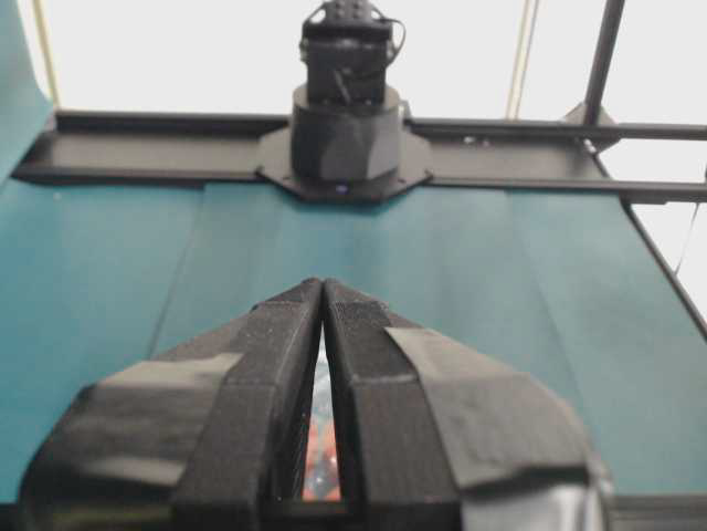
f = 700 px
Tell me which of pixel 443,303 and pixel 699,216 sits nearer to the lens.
pixel 443,303

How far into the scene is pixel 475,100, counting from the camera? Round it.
~156 cm

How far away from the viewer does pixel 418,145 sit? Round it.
~92 cm

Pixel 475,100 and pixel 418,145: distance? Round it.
~71 cm

